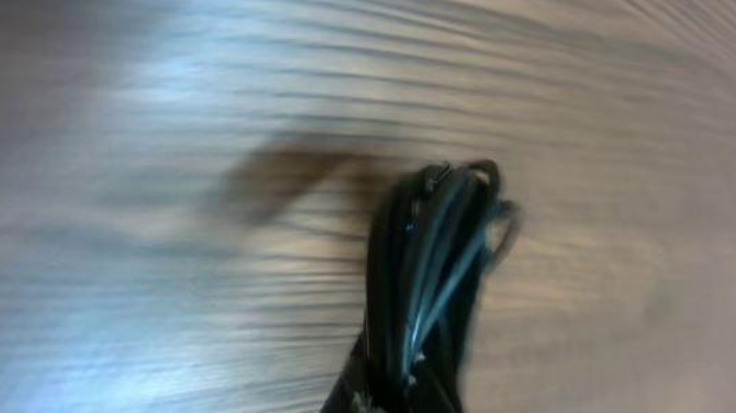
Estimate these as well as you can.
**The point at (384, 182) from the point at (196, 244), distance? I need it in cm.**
7.6

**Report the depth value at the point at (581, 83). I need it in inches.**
9.0

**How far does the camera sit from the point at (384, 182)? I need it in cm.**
18.8

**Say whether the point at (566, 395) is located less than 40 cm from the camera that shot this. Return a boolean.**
true

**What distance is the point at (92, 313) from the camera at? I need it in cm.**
14.9

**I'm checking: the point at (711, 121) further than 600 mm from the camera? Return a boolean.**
false

